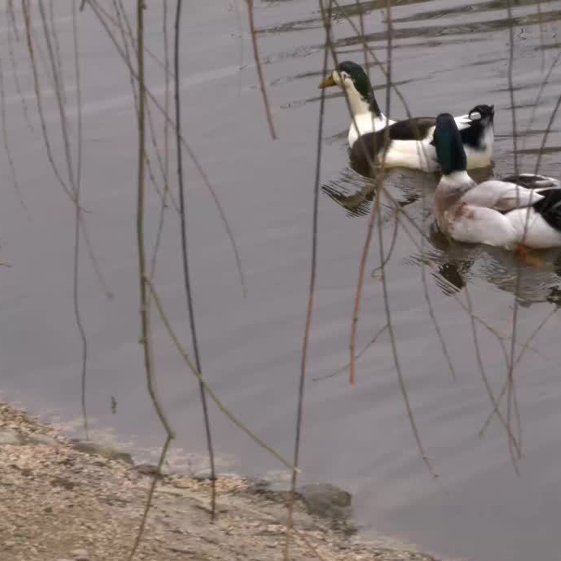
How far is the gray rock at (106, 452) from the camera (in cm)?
1185.2
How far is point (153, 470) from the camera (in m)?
11.39
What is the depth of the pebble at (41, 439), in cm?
1193.0
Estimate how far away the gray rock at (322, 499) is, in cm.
1075.0
